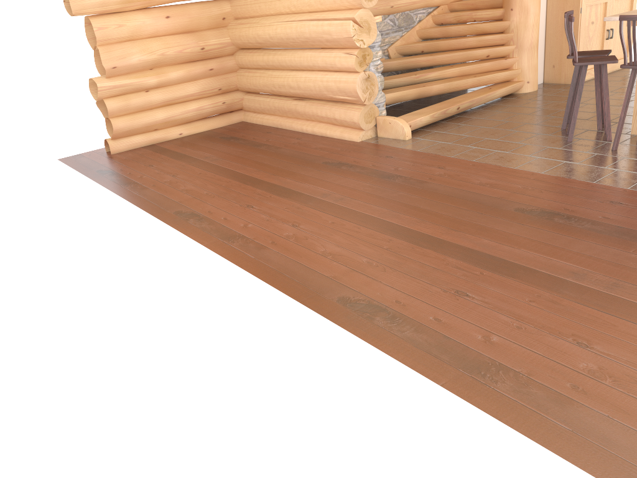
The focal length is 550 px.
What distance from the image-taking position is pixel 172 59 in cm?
859

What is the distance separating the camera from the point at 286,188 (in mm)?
5918

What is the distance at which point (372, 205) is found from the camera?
5.13 meters

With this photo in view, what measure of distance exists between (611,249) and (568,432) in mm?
1873

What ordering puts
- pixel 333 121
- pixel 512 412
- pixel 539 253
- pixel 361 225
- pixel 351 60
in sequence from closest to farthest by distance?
pixel 512 412 → pixel 539 253 → pixel 361 225 → pixel 351 60 → pixel 333 121

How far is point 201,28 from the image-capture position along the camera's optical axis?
8.87 m

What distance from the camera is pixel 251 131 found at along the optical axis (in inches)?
345

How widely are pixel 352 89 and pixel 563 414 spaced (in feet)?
17.6

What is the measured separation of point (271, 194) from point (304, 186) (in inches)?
14.7

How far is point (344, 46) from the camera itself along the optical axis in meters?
7.07

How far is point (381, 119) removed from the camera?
288 inches

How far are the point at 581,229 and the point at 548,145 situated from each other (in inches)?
91.1

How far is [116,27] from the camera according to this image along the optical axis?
8.04m

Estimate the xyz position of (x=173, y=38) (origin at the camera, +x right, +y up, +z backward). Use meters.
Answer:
(-2.24, 3.11, -8.55)

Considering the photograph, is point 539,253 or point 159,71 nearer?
point 539,253

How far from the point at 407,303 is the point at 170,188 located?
12.7ft

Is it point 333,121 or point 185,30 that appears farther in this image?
point 185,30

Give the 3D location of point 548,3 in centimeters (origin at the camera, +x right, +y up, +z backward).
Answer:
(373, 382, -896)

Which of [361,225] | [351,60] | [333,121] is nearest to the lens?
[361,225]

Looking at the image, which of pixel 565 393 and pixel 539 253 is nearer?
pixel 565 393

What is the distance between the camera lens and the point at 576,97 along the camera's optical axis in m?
6.03

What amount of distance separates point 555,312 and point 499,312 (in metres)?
0.31

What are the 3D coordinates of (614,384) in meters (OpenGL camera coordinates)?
(1.40, -0.69, -2.61)
